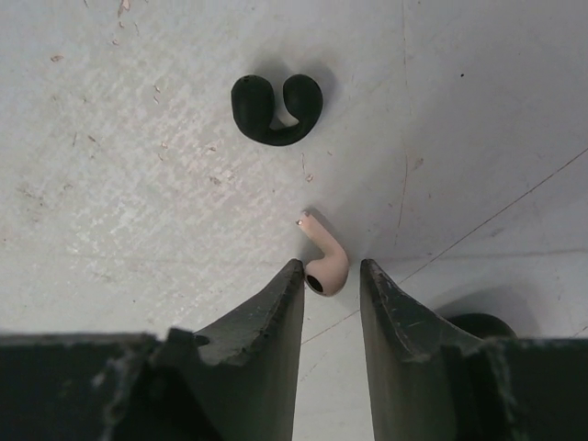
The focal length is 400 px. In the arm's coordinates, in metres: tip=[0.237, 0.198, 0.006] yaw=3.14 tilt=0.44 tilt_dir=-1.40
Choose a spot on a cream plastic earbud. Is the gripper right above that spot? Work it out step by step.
Cream plastic earbud: at (324, 270)
Where the gripper would land: (330, 268)
Gap right in the image ≈ -0.001 m
Gap up in the image ≈ 0.001 m
Image right, in the arm's axes = (cos(yaw), sin(yaw)) = (cos(3.14), sin(3.14)) = (-1.000, 0.002)
Image up, in the arm's axes = (-sin(yaw), cos(yaw)) = (-0.002, -1.000)
Move = gap right · image right + gap up · image up = -0.001 · (-1.000, 0.002) + 0.001 · (-0.002, -1.000) = (0.001, -0.001) m
Goal = tip + move = (0.237, 0.198) + (0.001, -0.001) = (0.238, 0.197) m
Length of the move = √(0.001² + (-0.001)²) = 0.001 m
Lined up (within 0.02 m)? 0.001 < 0.02, so yes
